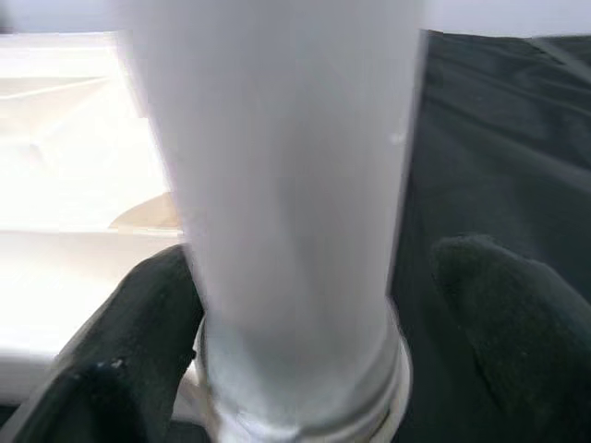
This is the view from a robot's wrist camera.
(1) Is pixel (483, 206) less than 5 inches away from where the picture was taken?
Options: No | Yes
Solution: No
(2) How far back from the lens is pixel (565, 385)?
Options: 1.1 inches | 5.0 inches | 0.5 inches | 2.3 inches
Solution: 2.3 inches
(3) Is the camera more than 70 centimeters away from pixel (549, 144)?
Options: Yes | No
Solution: No
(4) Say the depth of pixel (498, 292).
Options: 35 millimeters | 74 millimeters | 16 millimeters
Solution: 74 millimeters
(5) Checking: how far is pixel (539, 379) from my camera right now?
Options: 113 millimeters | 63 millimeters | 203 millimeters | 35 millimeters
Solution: 63 millimeters
